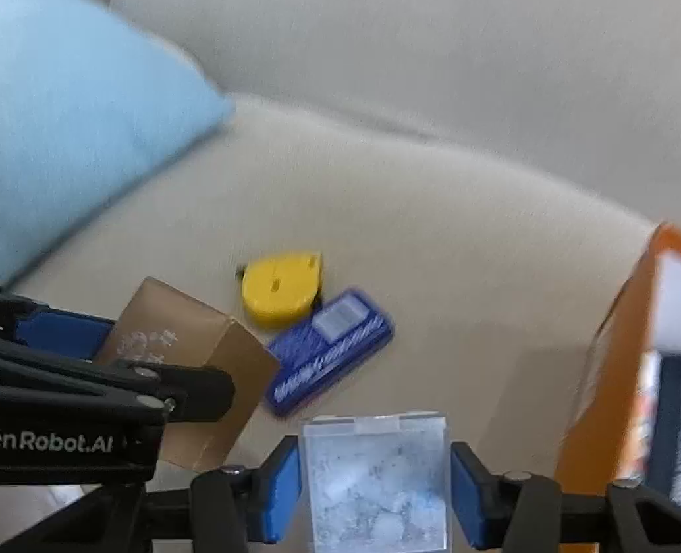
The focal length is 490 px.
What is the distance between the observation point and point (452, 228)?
379 millimetres

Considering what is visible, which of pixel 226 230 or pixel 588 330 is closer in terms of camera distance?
pixel 588 330

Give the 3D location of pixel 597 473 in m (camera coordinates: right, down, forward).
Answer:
(0.099, 0.075, 0.160)

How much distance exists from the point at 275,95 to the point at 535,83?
0.315m

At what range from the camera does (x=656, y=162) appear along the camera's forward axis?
0.364 m

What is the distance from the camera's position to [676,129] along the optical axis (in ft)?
1.122

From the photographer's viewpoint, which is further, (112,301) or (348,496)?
(112,301)

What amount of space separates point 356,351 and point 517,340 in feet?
0.350

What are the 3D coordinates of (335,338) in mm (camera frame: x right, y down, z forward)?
(-3, 37, 294)

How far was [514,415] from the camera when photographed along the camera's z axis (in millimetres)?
267

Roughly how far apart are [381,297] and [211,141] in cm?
27.9

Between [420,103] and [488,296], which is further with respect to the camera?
[420,103]

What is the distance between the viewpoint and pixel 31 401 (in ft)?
0.278

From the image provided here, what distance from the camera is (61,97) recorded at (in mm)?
372

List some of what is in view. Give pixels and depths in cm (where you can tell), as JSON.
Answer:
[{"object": "clear plastic case", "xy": [377, 486]}, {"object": "yellow tape measure", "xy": [284, 291], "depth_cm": 31.8}, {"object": "orange box", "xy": [609, 403]}, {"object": "blue cushion", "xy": [29, 121], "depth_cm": 35.6}]

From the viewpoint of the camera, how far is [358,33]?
498 millimetres

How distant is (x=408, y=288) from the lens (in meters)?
0.340

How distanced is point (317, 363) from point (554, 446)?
0.147 meters
